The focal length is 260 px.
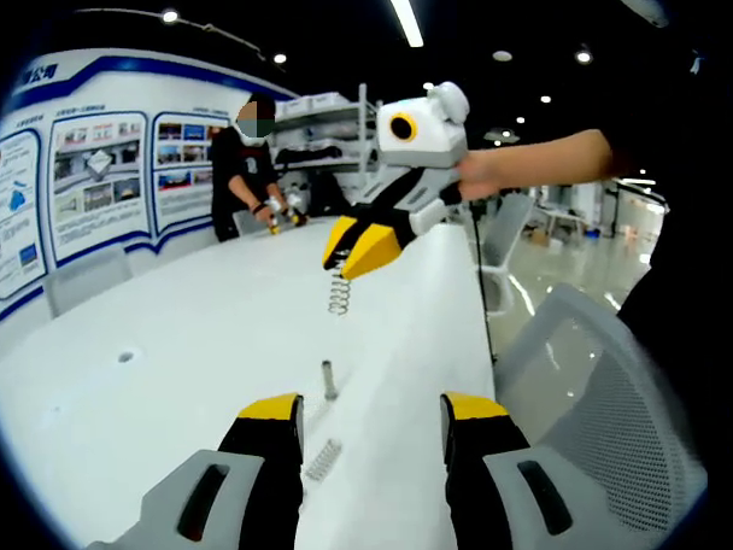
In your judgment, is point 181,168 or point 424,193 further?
point 181,168

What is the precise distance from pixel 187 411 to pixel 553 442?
1.449 feet

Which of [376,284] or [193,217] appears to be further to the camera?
[193,217]

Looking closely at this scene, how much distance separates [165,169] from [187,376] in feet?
7.35

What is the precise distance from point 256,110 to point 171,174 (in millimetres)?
1190

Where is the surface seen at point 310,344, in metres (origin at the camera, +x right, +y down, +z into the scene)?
(-0.093, 0.115, 0.407)

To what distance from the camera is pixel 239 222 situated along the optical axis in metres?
1.34

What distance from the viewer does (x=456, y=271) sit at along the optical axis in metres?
0.73

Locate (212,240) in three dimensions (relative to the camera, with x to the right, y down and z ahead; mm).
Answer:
(-1586, -356, 2283)

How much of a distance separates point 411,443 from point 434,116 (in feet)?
1.04

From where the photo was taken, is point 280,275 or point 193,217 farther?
point 193,217

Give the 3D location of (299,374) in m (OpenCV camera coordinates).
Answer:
(-0.096, 0.142, 0.337)

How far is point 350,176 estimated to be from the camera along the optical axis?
249.8 centimetres

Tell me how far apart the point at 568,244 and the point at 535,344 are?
5.19m

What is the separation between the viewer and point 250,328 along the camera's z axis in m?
0.45

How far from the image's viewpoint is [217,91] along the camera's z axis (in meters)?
1.81

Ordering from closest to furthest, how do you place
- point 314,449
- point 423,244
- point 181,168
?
1. point 314,449
2. point 423,244
3. point 181,168

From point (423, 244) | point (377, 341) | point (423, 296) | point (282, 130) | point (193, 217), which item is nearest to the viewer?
point (377, 341)

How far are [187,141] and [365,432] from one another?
2.64 meters

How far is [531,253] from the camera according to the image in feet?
10.77

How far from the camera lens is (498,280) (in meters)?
1.09

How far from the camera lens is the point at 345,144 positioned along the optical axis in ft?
7.70

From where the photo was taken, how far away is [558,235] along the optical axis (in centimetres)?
385.0
